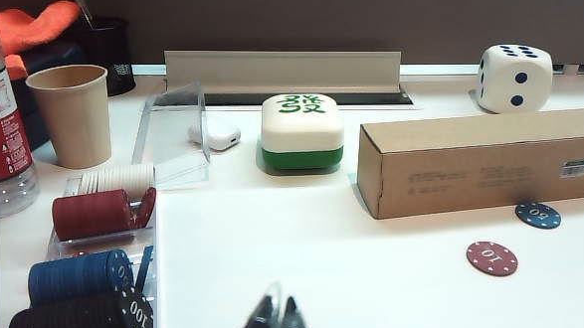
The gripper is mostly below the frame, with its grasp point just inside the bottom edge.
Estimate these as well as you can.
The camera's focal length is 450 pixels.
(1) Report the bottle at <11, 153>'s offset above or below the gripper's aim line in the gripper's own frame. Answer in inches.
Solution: For the arm to point straight at the bottle at <11, 153>, its up/down shift in the gripper frame is 4.8 inches down.
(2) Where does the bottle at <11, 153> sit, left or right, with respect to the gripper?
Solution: Left!
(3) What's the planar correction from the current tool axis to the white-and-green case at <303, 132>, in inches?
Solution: To line the gripper up with the white-and-green case at <303, 132> in its own frame, it should move 0.4 inches to the left and 5.4 inches down.
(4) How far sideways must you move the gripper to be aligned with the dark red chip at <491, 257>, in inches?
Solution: Approximately 5.6 inches to the right.
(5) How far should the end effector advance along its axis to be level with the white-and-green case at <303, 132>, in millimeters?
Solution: About 330 millimeters, forward only.
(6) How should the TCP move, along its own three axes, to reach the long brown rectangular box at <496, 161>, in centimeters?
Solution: You'd move 16.4 centimeters to the right, 13.9 centimeters down and 28.1 centimeters forward.
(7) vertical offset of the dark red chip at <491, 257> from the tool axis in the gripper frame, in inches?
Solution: In the tool frame, the vertical correction needed to align with the dark red chip at <491, 257> is 7.1 inches down.
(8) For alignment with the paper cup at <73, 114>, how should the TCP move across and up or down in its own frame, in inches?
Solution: To line the gripper up with the paper cup at <73, 114> in its own frame, it should move 9.4 inches to the left and 4.8 inches down.
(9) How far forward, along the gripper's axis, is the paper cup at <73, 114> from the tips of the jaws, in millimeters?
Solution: About 337 millimeters along the axis.
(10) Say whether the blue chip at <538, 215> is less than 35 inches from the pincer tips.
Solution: yes
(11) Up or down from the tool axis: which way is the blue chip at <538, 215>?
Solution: To aim directly at the blue chip at <538, 215>, the end effector must shift, in its own frame, down.
